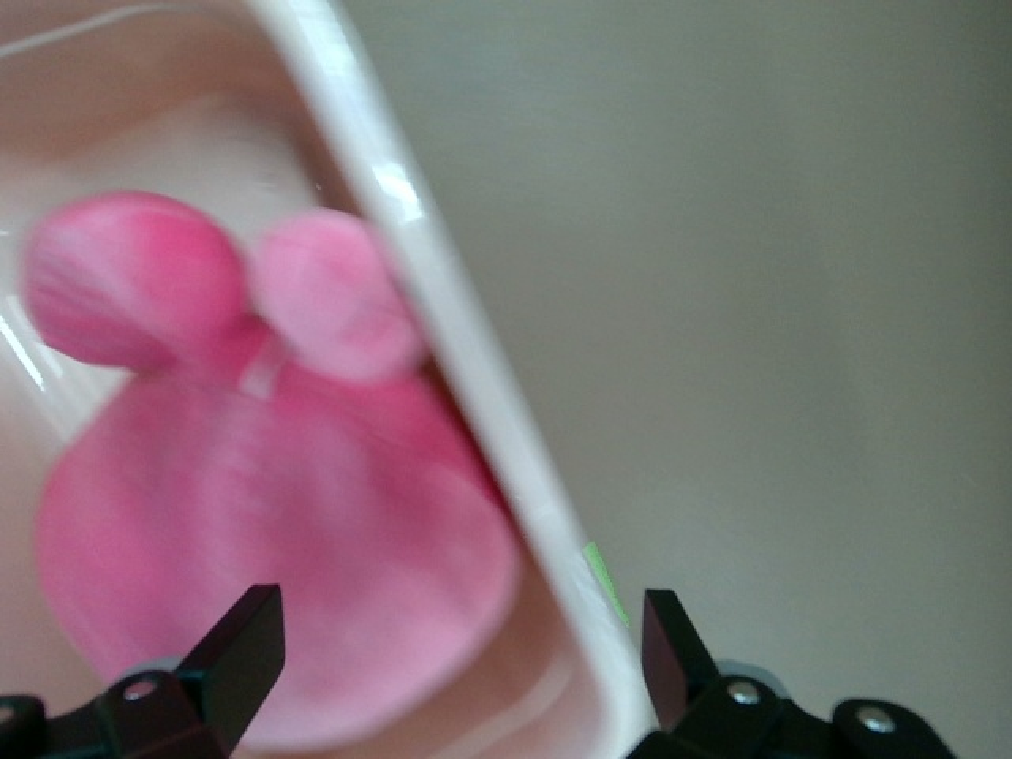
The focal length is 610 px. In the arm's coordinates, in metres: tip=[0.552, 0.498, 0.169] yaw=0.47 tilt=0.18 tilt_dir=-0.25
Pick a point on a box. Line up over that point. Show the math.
Box: at (241, 109)
Going straight down, the gripper lands at: (458, 529)
Offset right in the image ≈ -0.086 m
Offset up in the image ≈ 0.153 m
Image right, in the arm's axes = (cos(yaw), sin(yaw)) = (cos(0.47), sin(0.47)) = (0.892, 0.453)
Image up, in the arm's axes = (-sin(yaw), cos(yaw)) = (-0.453, 0.892)
Move = offset right * image right + offset up * image up = -0.086 * (0.892, 0.453) + 0.153 * (-0.453, 0.892) = (-0.146, 0.098) m
Goal = tip + move = (0.552, 0.498) + (-0.146, 0.098) = (0.406, 0.596) m
Distance to move = sqrt((-0.146)^2 + 0.098^2) = 0.176 m
Lined up already (within 0.02 m)? 0.176 >= 0.02, so no
